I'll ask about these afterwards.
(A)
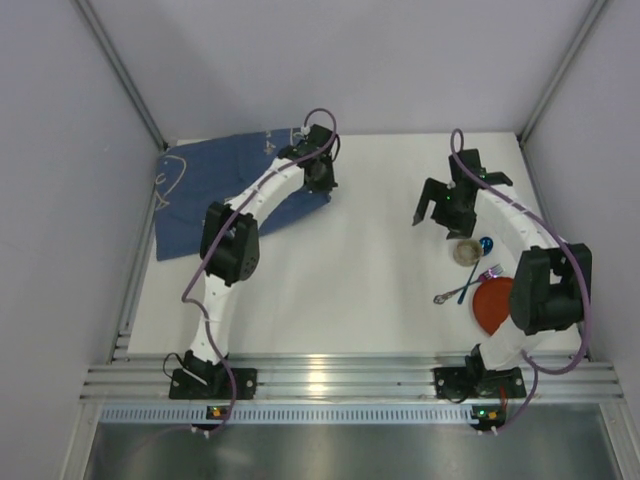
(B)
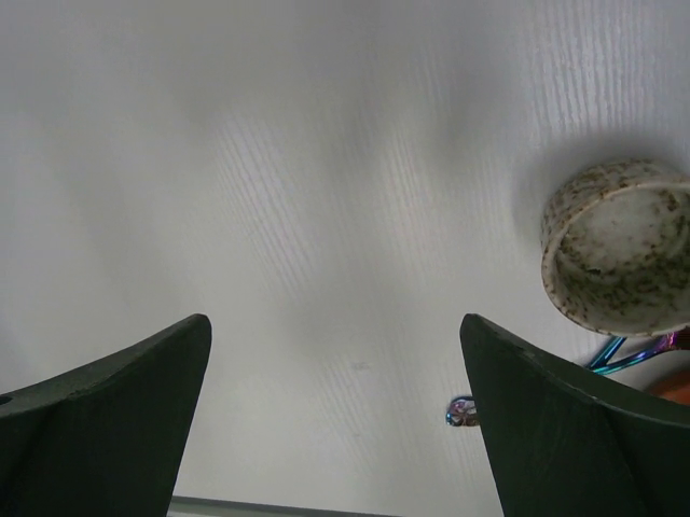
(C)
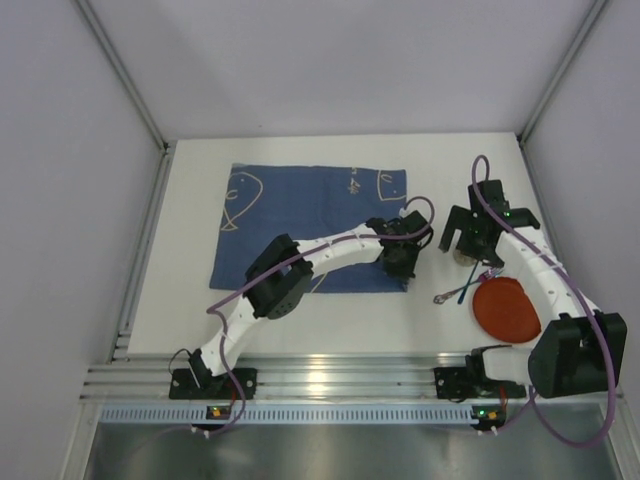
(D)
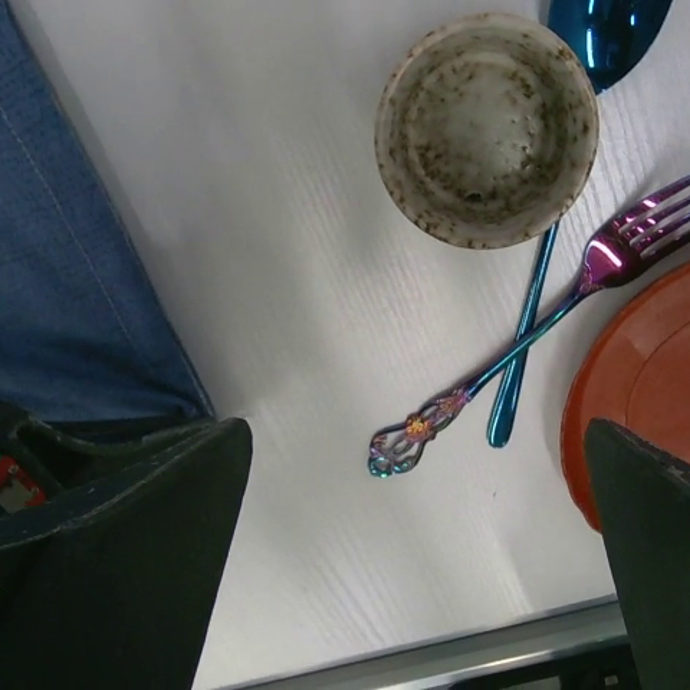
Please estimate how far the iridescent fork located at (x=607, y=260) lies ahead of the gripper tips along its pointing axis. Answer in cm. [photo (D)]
approximately 9.7 cm
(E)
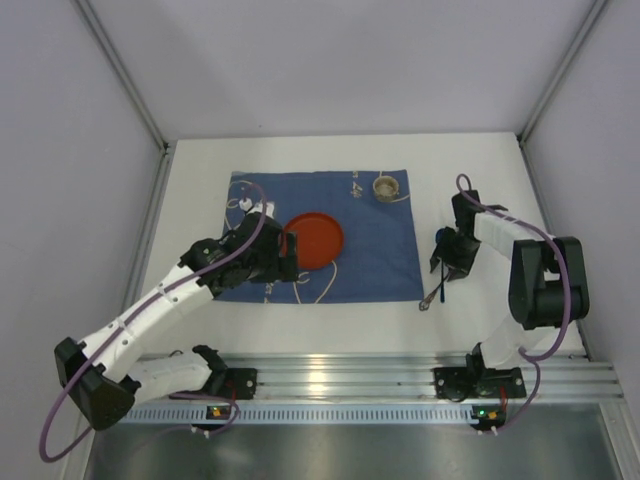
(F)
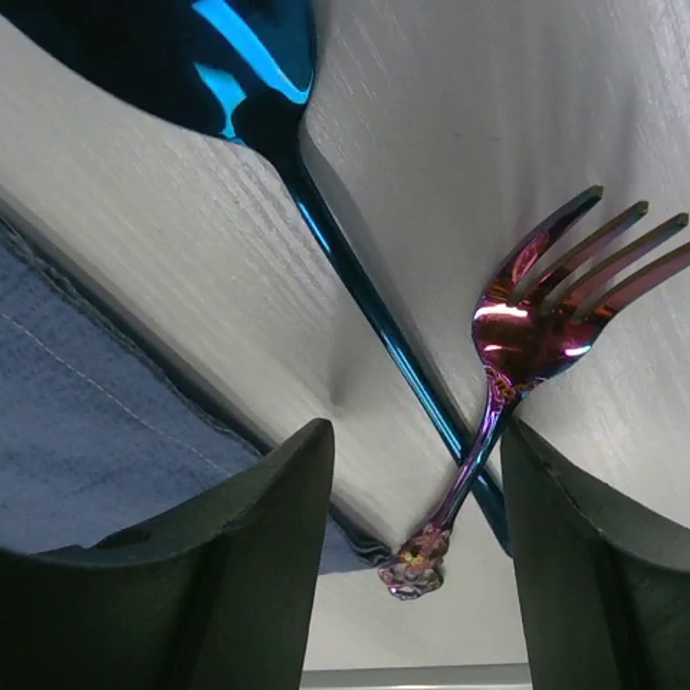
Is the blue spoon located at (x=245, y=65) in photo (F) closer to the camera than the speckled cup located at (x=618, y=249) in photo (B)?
yes
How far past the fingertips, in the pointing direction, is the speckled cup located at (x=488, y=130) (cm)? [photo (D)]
approximately 11.9 cm
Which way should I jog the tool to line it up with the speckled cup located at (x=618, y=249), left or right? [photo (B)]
right
